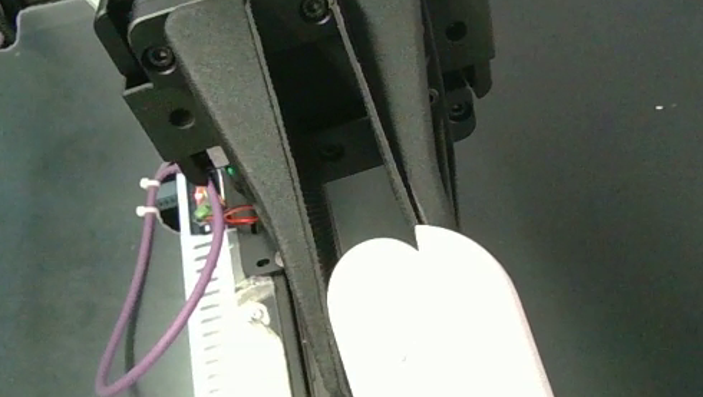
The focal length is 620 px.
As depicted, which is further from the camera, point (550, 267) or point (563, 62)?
point (563, 62)

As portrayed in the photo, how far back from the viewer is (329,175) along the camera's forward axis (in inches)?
7.48

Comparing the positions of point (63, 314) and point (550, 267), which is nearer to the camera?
point (550, 267)

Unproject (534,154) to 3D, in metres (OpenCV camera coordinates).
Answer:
(0.161, -0.039, 0.530)

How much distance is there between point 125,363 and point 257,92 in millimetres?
416

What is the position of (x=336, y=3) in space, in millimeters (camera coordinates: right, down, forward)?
(-3, -44, 138)

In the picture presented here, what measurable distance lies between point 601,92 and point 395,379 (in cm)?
50.2

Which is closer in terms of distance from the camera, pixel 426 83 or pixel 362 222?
pixel 426 83

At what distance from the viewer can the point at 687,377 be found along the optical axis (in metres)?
0.426

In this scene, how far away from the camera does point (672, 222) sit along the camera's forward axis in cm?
48.1

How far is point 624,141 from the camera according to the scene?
52.2 centimetres

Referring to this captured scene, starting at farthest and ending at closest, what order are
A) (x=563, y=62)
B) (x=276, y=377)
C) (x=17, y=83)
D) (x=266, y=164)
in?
(x=17, y=83) > (x=563, y=62) > (x=276, y=377) > (x=266, y=164)

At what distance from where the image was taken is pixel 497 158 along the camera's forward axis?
1.751ft

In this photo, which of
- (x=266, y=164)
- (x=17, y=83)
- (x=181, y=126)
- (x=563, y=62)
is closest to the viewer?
(x=266, y=164)

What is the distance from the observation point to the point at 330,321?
0.131 meters

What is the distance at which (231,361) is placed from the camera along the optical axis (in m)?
0.483

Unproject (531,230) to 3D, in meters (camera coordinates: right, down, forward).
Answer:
(0.148, 0.026, 0.498)

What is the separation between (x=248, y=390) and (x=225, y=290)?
83 mm

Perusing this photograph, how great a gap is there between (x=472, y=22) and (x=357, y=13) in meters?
0.046

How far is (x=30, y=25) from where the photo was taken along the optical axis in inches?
27.46

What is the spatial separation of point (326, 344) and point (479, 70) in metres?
0.098

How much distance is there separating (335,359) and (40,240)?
0.504 meters

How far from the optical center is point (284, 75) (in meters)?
0.166
